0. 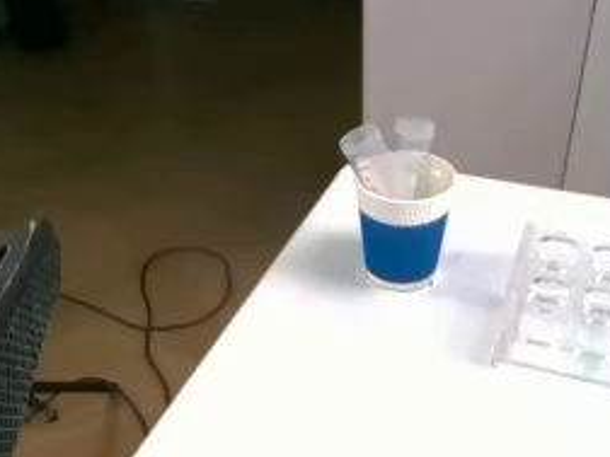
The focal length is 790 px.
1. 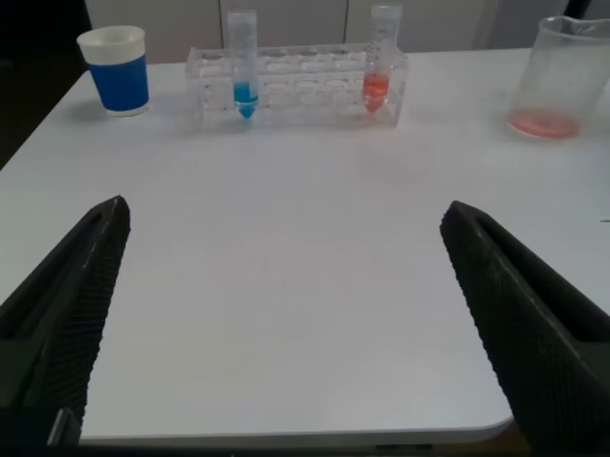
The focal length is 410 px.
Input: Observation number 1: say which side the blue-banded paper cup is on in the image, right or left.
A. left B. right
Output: A.
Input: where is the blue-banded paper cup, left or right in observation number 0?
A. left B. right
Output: B.
